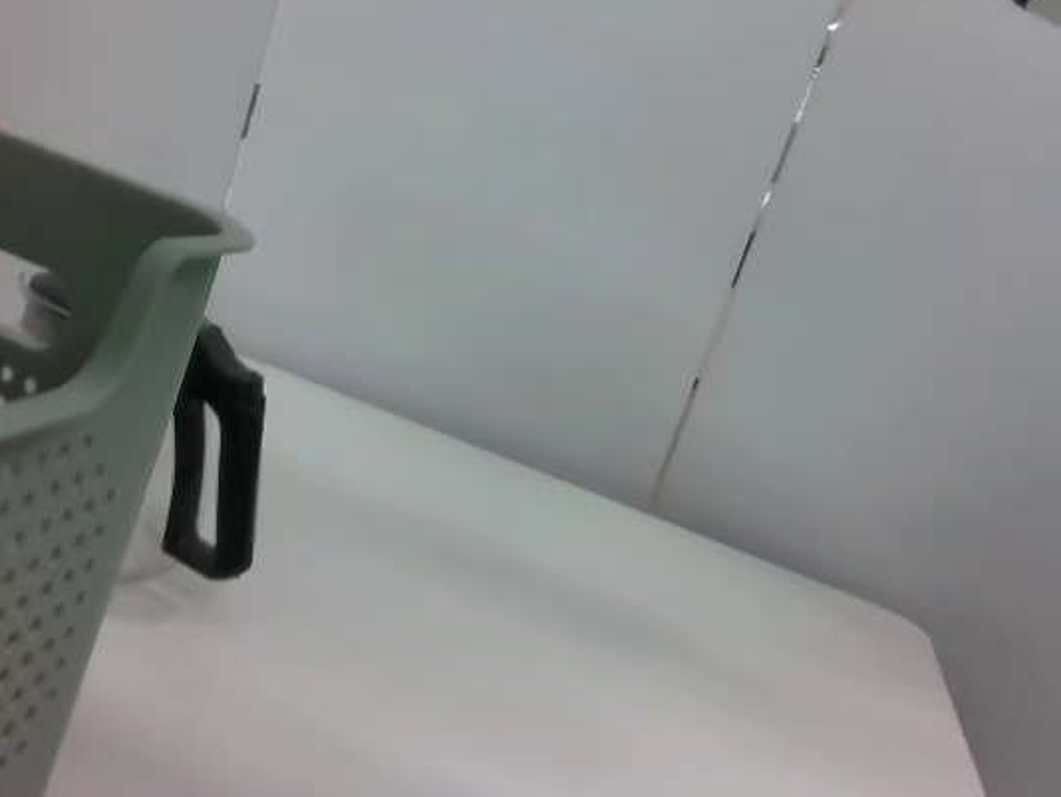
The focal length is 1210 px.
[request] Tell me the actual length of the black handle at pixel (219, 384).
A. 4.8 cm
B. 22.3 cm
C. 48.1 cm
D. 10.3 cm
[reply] D.
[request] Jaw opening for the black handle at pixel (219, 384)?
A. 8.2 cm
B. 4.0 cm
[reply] B.
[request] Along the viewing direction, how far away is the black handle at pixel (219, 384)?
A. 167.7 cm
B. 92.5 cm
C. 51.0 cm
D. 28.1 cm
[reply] C.
